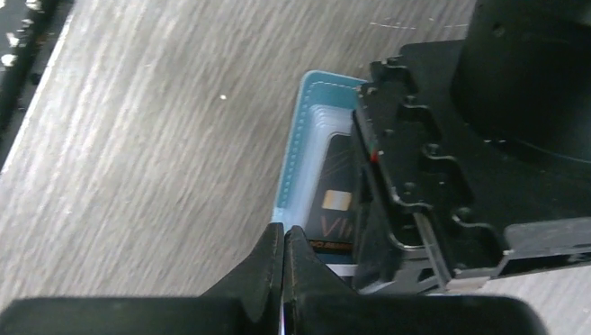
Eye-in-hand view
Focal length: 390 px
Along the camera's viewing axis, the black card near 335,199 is 6 inches out.
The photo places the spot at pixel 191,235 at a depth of 6 inches.
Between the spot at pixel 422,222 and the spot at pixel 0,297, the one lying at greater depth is the spot at pixel 0,297.
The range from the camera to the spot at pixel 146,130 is 6 inches.
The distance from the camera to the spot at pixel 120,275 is 6 inches.
